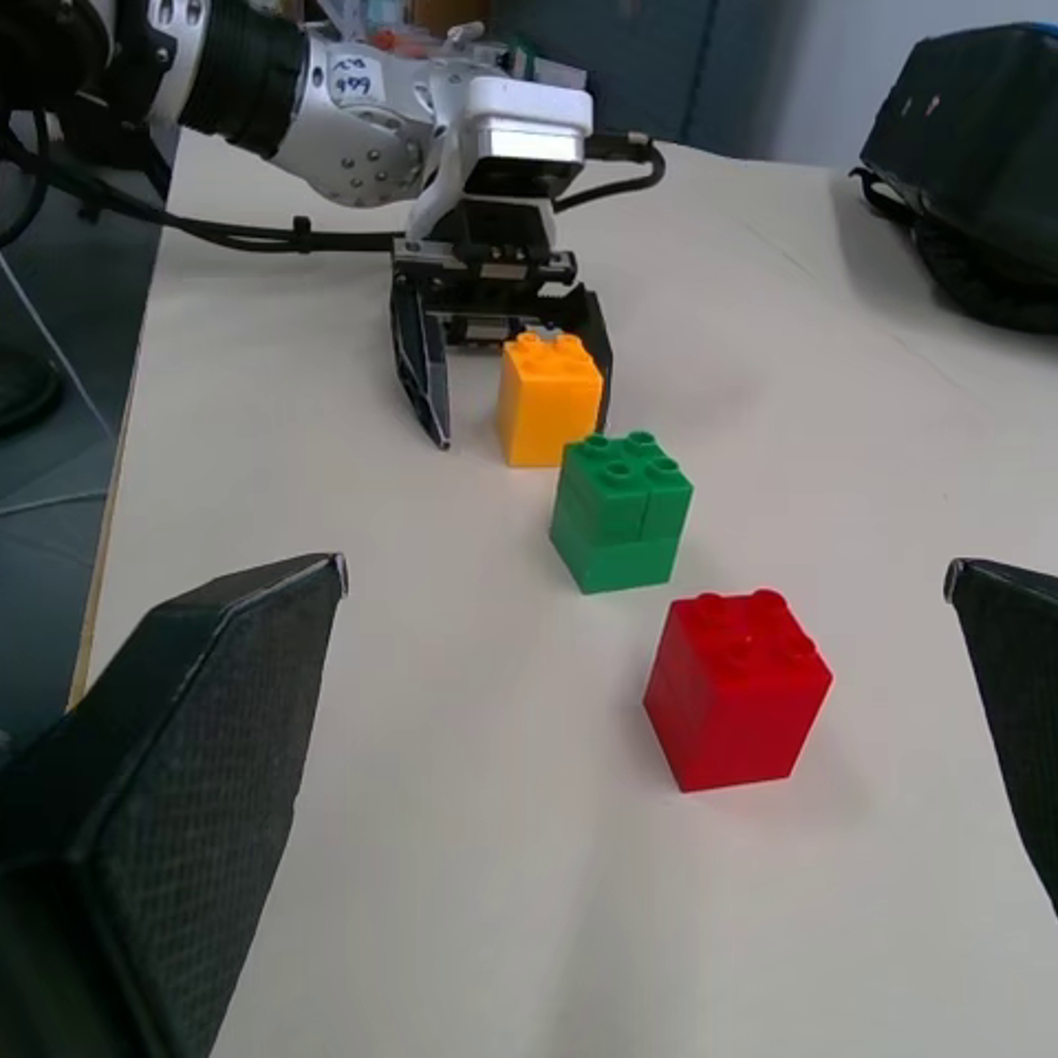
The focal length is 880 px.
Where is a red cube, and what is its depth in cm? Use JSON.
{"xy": [741, 686], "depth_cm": 19.5}
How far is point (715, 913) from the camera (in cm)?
18.6
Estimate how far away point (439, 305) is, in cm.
35.4
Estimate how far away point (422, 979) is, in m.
0.164
